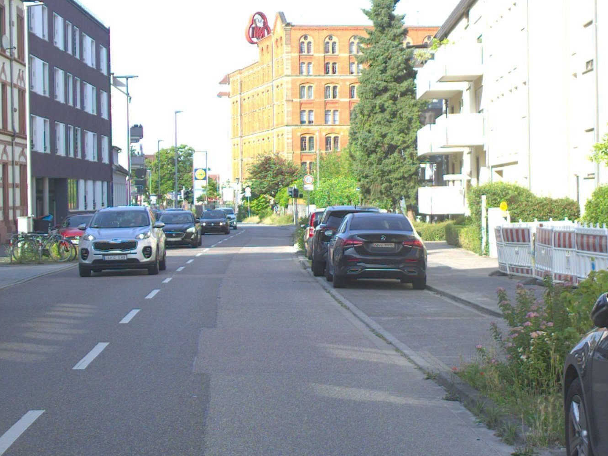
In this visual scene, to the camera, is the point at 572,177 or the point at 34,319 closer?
the point at 34,319

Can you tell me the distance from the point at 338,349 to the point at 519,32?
126 ft

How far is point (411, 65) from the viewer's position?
254ft

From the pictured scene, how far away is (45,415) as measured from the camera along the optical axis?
11.4 meters

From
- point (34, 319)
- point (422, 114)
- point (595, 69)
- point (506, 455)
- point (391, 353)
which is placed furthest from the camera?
point (422, 114)

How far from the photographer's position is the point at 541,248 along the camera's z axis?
29462 millimetres

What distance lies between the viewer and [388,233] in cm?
2938

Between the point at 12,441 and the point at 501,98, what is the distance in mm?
51396

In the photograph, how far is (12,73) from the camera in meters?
66.2

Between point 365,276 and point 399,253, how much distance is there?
30.2 inches

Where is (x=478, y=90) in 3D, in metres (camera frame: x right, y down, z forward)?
(7.68, -6.02, 68.87)

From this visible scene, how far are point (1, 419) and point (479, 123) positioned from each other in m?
50.9

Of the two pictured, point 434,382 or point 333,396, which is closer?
point 333,396

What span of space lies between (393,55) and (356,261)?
49.5 metres

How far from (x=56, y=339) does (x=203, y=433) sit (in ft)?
26.5

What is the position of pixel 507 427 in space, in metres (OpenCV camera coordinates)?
(1.38, 1.35, 10.63)

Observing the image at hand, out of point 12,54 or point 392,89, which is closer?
point 12,54

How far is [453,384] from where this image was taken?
530 inches

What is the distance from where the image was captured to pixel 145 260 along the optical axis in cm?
3657

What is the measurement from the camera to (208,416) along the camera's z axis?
37.5 ft

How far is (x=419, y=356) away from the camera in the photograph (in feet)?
53.2

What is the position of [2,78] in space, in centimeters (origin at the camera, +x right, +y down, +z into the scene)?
(-1233, -611, 6390)

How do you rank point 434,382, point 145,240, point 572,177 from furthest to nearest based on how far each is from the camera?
point 572,177 → point 145,240 → point 434,382
